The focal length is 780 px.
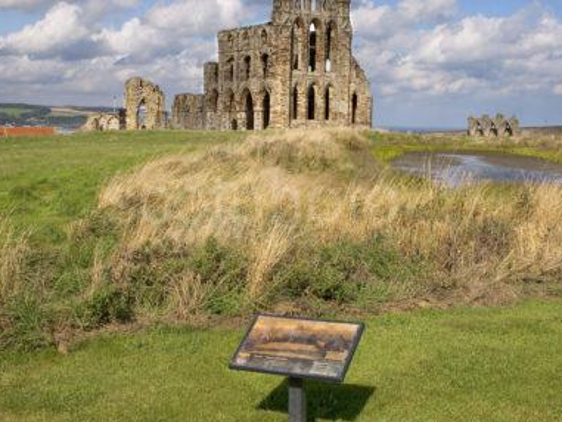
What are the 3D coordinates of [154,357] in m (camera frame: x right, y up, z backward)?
(-1.19, -1.38, -7.32)

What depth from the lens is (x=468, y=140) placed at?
38.3 m

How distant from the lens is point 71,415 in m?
5.95

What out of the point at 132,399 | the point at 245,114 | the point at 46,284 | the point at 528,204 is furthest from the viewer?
the point at 245,114

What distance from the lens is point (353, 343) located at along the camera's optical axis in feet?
18.0

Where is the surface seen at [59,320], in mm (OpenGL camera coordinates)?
(-2226, -1104, -7797)

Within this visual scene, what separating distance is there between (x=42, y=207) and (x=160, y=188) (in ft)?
7.76

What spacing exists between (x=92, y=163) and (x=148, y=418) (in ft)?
52.2

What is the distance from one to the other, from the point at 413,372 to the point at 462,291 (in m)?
2.99

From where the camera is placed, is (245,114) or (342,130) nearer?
(342,130)

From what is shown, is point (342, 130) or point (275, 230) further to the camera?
point (342, 130)

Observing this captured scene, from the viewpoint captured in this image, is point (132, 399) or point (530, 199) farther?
point (530, 199)

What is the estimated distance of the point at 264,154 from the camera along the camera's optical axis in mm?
22034

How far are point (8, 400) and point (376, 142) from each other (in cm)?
2935

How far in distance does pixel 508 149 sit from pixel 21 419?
30903 mm

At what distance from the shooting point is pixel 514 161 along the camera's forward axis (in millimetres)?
27227

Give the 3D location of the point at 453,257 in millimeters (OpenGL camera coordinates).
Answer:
(2248, -606, -10317)

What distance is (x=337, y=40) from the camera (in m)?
56.5

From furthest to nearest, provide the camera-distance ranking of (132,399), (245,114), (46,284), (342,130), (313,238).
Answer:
1. (245,114)
2. (342,130)
3. (313,238)
4. (46,284)
5. (132,399)

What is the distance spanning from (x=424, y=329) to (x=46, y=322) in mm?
3863

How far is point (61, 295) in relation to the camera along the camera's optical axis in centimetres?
818

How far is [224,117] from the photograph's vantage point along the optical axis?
59.7 metres

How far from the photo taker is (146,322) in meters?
8.24
